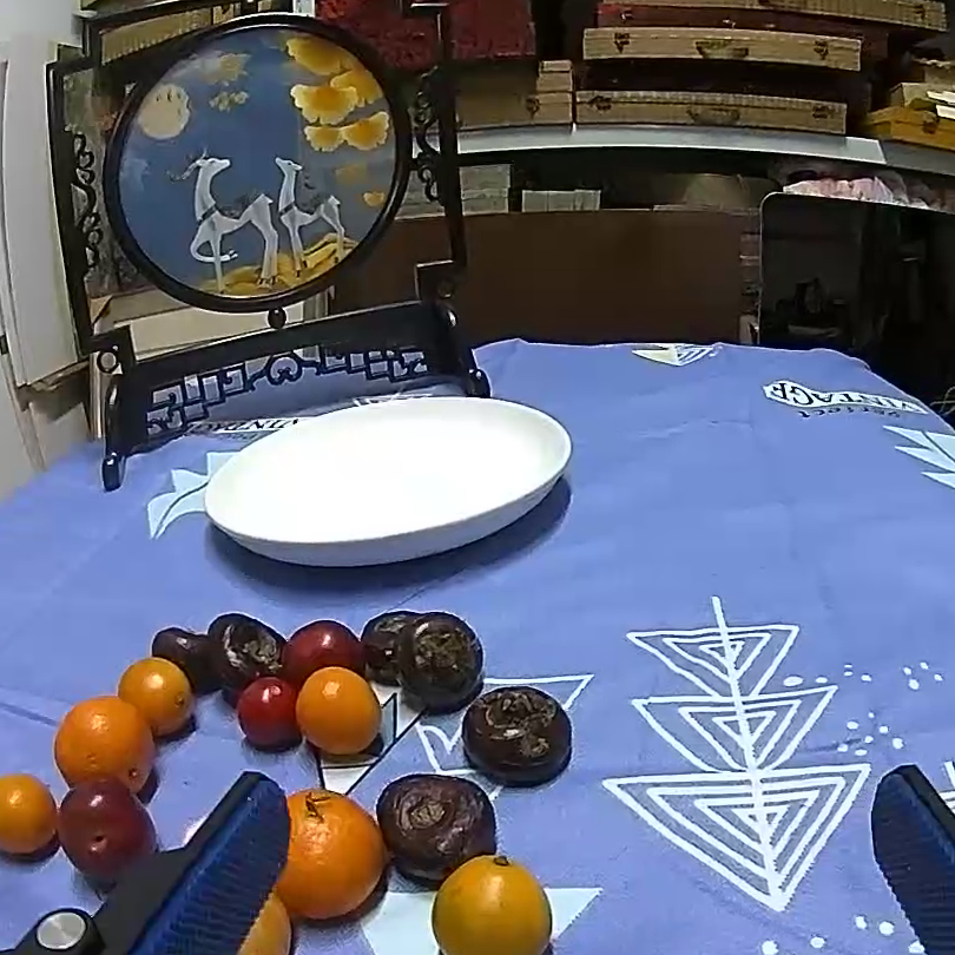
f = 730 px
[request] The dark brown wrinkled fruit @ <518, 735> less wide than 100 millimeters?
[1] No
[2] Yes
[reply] 2
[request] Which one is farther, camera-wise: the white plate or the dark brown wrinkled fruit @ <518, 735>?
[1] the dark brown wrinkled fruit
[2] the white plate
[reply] 2
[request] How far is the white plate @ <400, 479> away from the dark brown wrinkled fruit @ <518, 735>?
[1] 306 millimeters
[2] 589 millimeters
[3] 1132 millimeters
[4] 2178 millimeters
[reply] 1
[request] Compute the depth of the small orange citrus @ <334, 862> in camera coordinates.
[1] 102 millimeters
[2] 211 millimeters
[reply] 2
